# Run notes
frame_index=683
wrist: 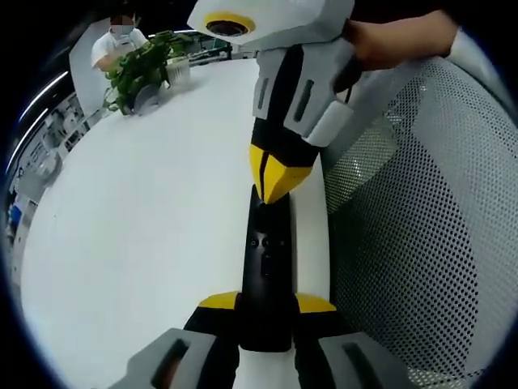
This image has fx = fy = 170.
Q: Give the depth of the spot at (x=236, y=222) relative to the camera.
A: About 16.0 cm
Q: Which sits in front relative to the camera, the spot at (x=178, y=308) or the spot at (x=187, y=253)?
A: The spot at (x=178, y=308)
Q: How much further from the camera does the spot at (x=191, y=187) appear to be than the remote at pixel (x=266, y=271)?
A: About 6.2 cm
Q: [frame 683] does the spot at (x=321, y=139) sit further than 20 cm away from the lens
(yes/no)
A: No
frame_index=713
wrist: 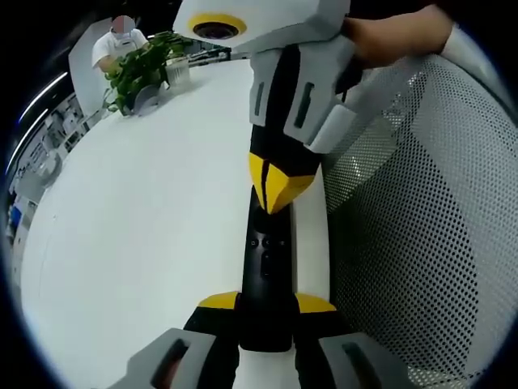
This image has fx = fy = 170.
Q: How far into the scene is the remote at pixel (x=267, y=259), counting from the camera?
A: About 13.0 cm
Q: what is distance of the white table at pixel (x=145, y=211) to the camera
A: About 16.8 cm
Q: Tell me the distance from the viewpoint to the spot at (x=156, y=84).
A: About 35.4 cm
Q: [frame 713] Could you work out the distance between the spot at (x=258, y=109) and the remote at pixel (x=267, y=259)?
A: About 11.6 cm
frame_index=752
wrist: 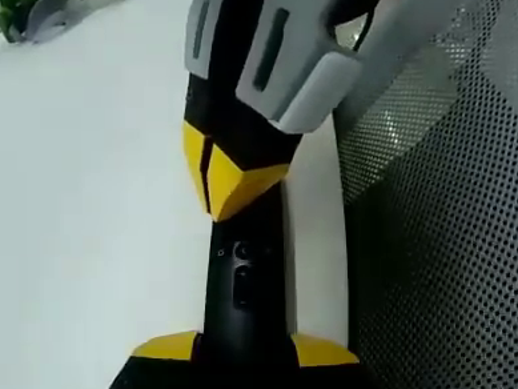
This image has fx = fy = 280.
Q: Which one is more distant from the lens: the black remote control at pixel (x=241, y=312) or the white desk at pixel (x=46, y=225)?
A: The white desk
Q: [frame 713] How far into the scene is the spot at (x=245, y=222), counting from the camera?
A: About 16.1 cm
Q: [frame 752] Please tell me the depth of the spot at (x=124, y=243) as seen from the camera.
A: About 14.8 cm
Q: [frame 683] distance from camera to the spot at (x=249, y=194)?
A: About 17.8 cm
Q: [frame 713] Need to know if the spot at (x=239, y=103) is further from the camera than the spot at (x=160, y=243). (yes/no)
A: Yes
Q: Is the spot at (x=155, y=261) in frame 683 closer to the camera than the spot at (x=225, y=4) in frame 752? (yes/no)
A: No
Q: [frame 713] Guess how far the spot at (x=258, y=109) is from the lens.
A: About 11.4 cm
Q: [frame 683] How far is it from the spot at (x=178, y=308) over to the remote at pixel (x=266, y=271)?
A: About 8.4 cm
